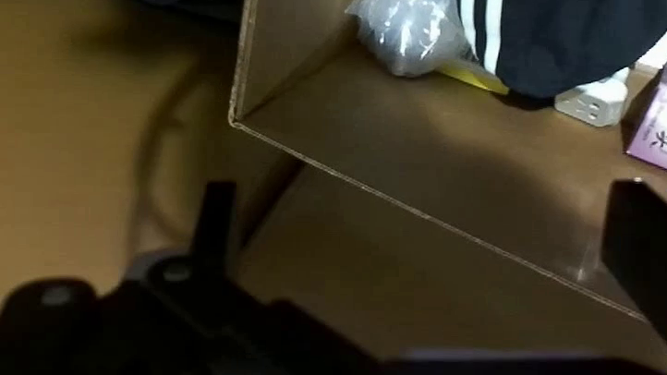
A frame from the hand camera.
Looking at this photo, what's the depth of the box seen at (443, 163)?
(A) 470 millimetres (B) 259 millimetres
A
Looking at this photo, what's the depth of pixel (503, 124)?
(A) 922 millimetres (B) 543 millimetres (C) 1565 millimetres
B
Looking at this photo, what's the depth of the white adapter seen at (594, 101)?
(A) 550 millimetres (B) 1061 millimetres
A
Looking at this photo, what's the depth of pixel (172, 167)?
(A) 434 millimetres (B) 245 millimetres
A
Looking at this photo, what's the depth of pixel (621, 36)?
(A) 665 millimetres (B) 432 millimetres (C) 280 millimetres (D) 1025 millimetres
B
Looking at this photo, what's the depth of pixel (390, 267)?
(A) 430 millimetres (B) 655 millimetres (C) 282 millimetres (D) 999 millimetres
A
